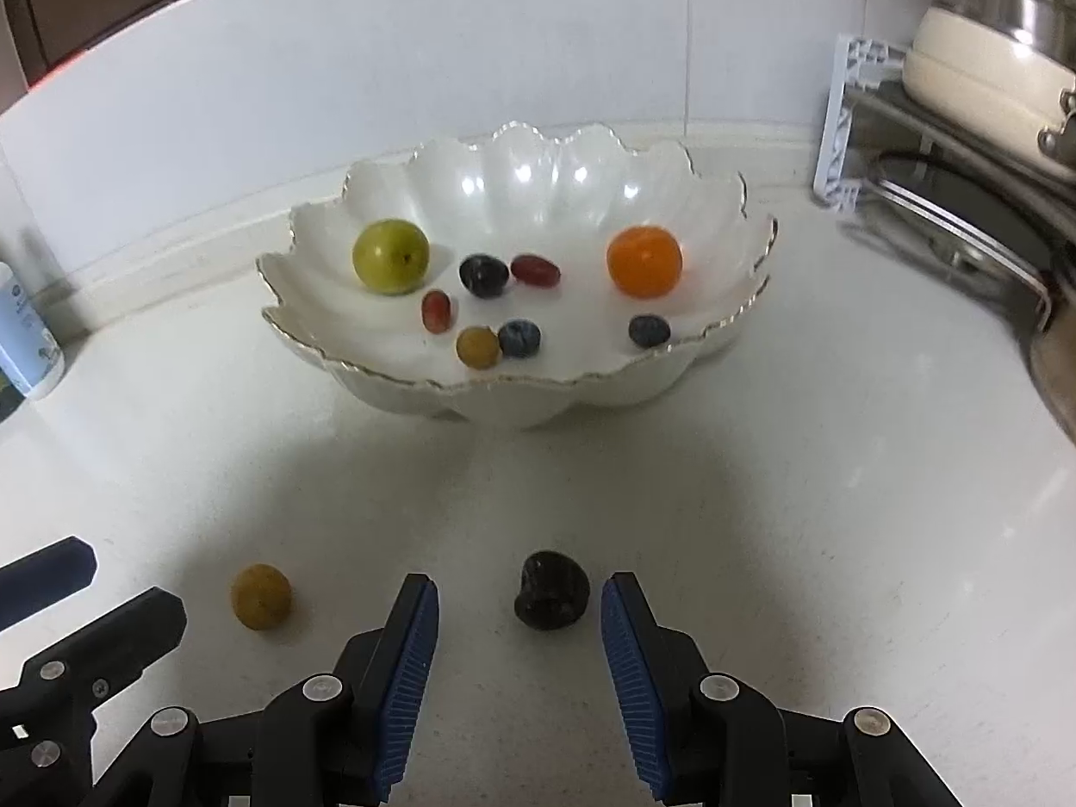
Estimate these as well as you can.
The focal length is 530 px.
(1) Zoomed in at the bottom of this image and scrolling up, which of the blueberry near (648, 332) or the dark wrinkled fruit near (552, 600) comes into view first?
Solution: the dark wrinkled fruit
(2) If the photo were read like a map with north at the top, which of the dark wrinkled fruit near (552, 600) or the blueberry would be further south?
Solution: the dark wrinkled fruit
